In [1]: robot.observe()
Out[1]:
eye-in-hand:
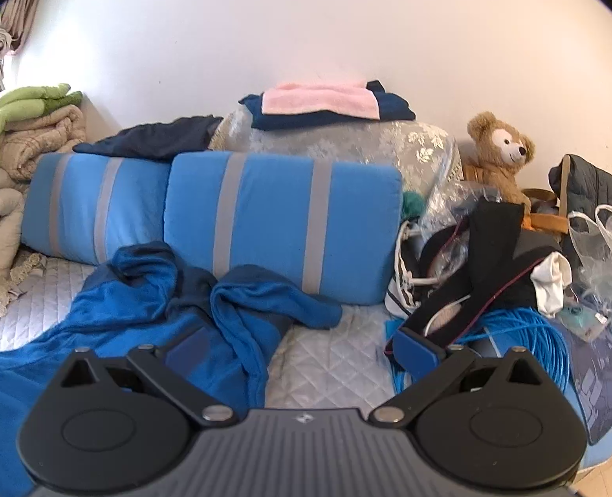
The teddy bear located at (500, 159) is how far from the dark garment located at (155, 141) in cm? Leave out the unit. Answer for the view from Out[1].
102.5
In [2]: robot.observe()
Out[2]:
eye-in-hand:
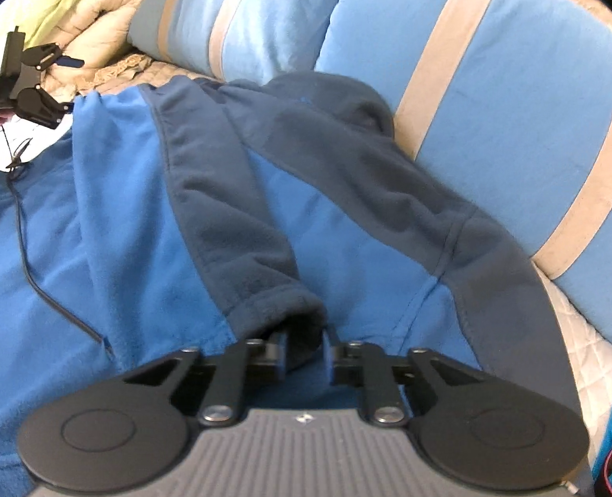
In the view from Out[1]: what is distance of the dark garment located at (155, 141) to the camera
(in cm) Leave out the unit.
73.1
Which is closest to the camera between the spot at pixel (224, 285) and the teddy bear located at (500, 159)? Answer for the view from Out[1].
spot at pixel (224, 285)
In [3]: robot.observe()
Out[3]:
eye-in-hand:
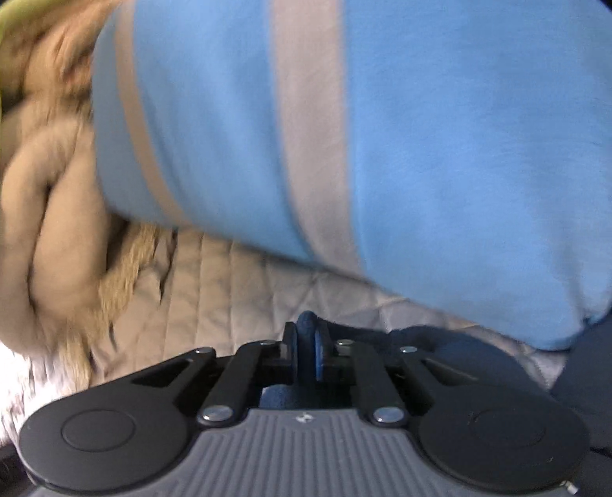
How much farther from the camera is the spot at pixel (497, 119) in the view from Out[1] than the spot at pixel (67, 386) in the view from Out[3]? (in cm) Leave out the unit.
47.4
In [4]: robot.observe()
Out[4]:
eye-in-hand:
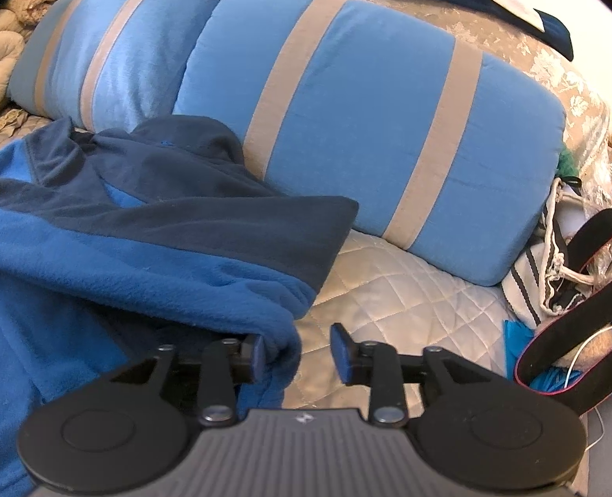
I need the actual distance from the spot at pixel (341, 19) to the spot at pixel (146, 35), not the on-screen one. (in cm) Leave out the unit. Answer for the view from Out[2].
46.9
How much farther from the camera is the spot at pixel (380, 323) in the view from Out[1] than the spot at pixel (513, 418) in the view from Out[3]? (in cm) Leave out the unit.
60.8
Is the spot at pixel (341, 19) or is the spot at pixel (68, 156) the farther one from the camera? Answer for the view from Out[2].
spot at pixel (341, 19)
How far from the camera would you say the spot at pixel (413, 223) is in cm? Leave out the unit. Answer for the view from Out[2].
24.8
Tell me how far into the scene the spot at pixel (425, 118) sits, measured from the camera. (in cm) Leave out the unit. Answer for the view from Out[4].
32.2
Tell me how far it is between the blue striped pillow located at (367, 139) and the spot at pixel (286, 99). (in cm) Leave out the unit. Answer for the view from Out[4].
11.8
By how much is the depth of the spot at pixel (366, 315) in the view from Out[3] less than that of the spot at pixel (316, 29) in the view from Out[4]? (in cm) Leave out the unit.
13.9
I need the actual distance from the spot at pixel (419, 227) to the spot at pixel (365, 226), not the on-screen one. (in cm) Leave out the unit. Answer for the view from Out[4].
7.3
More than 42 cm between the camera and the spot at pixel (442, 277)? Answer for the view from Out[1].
Yes
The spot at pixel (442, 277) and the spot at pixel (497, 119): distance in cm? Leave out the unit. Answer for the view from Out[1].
58.9
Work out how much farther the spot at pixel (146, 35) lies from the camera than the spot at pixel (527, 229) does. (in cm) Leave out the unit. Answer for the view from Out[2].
20.3
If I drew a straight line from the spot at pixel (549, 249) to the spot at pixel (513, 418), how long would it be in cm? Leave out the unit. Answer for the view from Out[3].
9.9
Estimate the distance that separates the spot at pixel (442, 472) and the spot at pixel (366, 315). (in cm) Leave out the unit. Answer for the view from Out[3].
14.5
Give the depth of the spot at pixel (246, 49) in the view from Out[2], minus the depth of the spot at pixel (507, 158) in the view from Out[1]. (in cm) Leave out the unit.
-31.6
